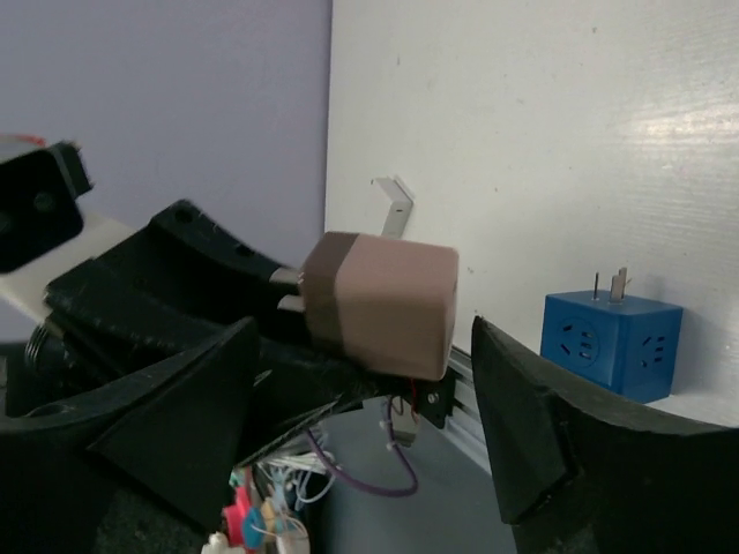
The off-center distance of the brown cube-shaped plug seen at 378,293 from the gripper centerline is 0.005 m to the right.
